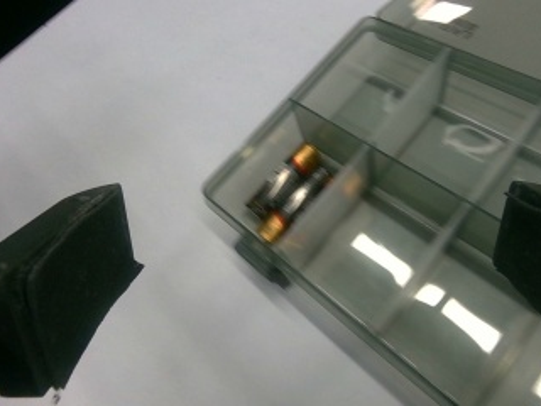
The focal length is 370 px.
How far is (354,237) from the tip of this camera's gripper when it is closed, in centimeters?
8.4

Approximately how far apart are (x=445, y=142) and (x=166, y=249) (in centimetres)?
16.9

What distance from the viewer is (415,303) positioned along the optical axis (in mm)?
168

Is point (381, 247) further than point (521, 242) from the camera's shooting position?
Yes

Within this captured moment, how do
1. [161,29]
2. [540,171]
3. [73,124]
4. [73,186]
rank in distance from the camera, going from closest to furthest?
1. [540,171]
2. [73,186]
3. [73,124]
4. [161,29]

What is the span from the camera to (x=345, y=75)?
0.772ft

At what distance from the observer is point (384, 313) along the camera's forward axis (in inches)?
6.63

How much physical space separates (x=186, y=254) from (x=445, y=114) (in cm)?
16.8

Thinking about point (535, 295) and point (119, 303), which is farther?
point (119, 303)

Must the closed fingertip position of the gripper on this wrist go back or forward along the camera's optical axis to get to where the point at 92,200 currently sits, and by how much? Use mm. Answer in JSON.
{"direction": "back", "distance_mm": 37}

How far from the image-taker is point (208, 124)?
0.819 ft

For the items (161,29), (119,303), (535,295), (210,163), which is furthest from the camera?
(161,29)

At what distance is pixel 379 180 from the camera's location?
0.184 m

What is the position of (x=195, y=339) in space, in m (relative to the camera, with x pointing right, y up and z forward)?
(-0.038, -0.070, 0.190)

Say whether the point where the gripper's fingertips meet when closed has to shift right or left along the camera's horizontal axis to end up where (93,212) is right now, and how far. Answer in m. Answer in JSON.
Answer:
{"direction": "left", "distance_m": 0.048}

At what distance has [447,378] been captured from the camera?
15.3 centimetres

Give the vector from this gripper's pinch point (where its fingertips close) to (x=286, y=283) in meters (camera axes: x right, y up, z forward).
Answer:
(-0.005, -0.033, 0.069)

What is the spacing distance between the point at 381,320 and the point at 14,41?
42.1cm

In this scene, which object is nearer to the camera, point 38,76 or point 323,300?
point 323,300

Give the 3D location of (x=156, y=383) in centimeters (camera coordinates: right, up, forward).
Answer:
(-5.7, -9.0, 18.6)

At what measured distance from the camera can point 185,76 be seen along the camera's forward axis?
0.276 m

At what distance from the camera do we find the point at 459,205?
145mm

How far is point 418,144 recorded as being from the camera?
0.664 ft

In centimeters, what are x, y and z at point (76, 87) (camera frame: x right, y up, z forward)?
(-15.8, 9.5, 30.5)

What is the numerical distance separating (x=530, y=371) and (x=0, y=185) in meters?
0.345

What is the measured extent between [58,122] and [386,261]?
0.266 metres

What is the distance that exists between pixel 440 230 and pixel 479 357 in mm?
58
